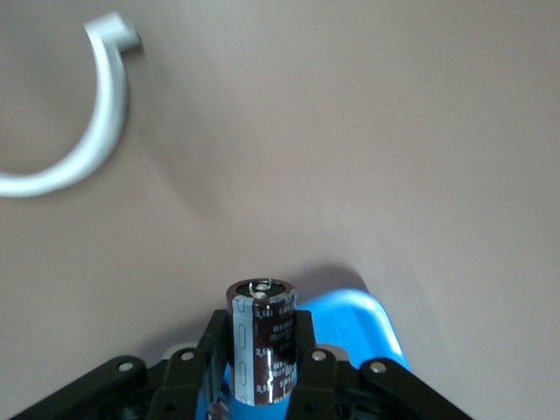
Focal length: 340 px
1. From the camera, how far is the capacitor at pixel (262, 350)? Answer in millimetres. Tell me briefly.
Depth: 132 mm.
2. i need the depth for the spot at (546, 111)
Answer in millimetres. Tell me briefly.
About 277 mm.
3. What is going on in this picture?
A black gripper is holding a brown cylindrical capacitor above a plain beige-grey surface, with a curved pale object off to the upper left and something shiny and blue behind the gripper.
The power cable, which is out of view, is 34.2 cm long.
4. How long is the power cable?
The power cable is 34.2 cm long.
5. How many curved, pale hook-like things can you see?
Just one
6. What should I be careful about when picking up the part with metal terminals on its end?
Make sure it's safely discharged first, and hold it by its sleeved sides without touching the terminals.
